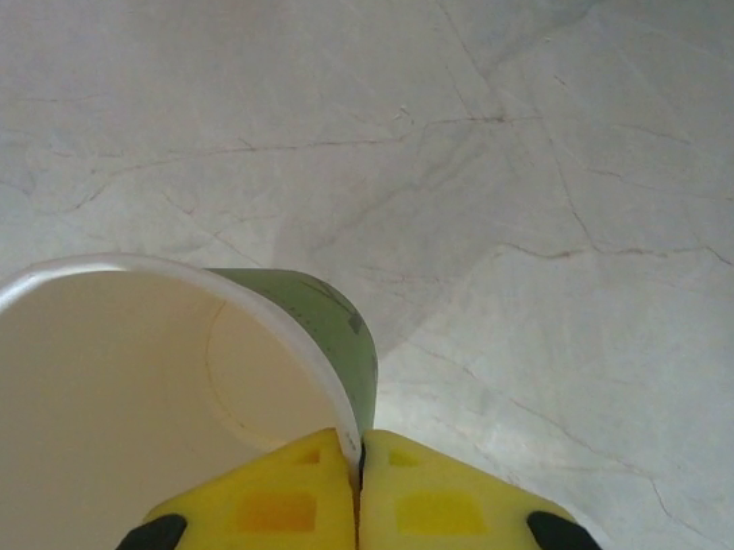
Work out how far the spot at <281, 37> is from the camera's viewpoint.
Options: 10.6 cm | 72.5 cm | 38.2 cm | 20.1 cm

20.1 cm

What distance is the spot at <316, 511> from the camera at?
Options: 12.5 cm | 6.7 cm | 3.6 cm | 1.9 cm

6.7 cm

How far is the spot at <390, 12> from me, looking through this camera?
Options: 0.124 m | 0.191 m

0.191 m

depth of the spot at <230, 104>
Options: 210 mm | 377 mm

210 mm

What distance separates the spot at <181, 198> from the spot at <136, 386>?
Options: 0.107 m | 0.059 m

0.107 m

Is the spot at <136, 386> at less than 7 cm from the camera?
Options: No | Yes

No

